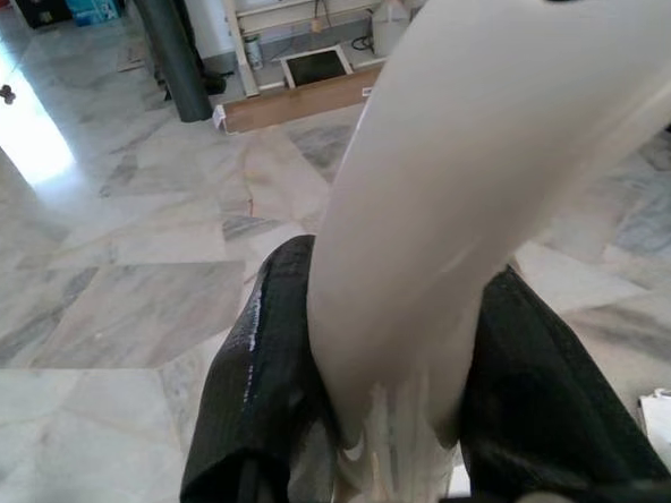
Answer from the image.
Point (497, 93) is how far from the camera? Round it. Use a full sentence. The camera sees point (497, 93) at a depth of 6 cm.
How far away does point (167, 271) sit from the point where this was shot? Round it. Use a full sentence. The distance from the camera to point (167, 271) is 107 cm.
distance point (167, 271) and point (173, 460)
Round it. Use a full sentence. Point (167, 271) and point (173, 460) are 45 cm apart.
